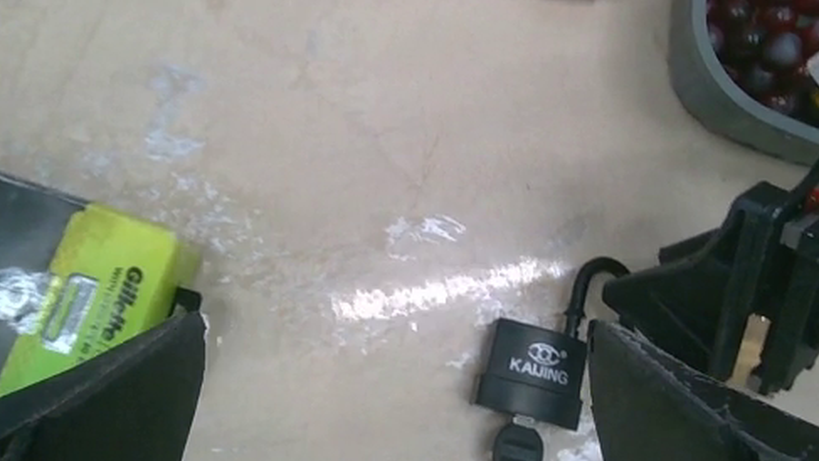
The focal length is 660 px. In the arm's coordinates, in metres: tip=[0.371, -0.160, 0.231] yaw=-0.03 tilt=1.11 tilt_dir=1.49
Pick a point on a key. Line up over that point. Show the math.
Key: pixel (517, 445)
Spot straight below the gripper: (362, 374)
Gap right in the image ≈ 0.081 m
Gap up in the image ≈ -0.036 m
Image right, in the arm's axes = (cos(yaw), sin(yaw)) = (cos(-0.03), sin(-0.03)) = (1.000, -0.030)
Image up, in the arm's axes = (-sin(yaw), cos(yaw)) = (0.030, 1.000)
Move = gap right * image right + gap up * image up = 0.081 * (1.000, -0.030) + (-0.036) * (0.030, 1.000) = (0.080, -0.038) m
New position = tip + move = (0.371, -0.160) + (0.080, -0.038) = (0.451, -0.198) m
Length of the move = sqrt(0.080^2 + (-0.038)^2) = 0.089 m
Lined up already (within 0.02 m)? 0.089 >= 0.02, so no
